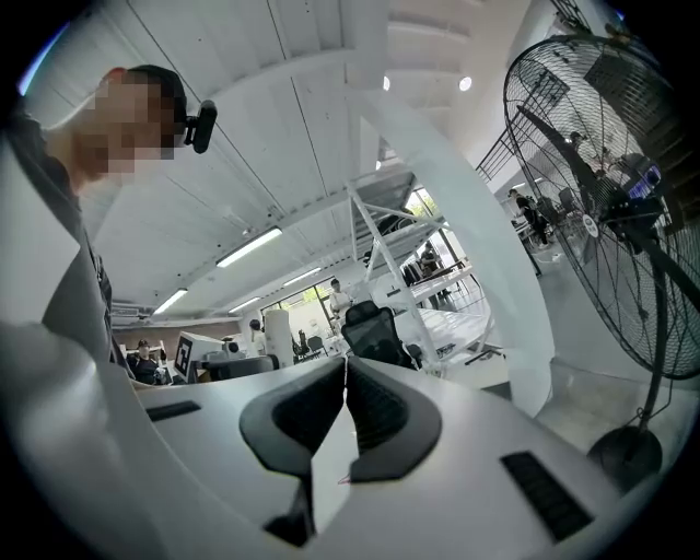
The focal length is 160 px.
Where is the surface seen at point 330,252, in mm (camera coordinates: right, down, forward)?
(-540, -650, 4355)

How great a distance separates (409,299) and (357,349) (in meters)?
0.865

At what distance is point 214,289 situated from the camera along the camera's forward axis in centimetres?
350.6

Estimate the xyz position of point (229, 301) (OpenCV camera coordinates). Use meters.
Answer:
(-3.627, 0.741, 4.252)

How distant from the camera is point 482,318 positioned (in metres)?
1.053

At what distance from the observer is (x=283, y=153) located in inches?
59.67

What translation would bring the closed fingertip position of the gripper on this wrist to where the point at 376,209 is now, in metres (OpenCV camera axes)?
(0.169, -0.476, 0.889)

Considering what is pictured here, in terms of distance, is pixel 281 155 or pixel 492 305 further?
pixel 281 155

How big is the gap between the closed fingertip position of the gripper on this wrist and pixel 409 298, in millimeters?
846

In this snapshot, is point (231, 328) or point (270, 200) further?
point (231, 328)

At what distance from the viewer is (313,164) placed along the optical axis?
185.0 centimetres

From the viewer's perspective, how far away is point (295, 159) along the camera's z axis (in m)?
1.661

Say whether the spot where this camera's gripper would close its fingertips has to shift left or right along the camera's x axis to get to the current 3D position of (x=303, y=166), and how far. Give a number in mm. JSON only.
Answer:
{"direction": "left", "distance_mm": 591}

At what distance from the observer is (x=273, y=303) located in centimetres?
474.3

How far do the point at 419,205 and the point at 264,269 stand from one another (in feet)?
16.136

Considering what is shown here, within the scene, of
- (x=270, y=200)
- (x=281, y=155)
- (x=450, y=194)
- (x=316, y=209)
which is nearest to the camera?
(x=450, y=194)

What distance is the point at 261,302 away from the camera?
4717 mm

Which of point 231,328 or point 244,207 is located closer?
point 244,207

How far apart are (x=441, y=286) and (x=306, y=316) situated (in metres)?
4.334

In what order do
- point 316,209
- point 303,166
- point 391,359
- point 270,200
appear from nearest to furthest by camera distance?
point 391,359 < point 303,166 < point 270,200 < point 316,209

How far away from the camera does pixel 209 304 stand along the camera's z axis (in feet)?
13.323

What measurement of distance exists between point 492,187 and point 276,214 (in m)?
7.016

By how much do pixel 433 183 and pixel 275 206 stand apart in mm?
2186

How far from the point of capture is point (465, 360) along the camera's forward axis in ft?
2.071

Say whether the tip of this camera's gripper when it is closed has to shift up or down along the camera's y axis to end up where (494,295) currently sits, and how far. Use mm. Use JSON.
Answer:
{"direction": "down", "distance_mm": 55}

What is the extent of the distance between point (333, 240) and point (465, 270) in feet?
11.847

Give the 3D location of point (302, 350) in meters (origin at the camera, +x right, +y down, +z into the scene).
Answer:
(-1.449, 2.206, 4.582)
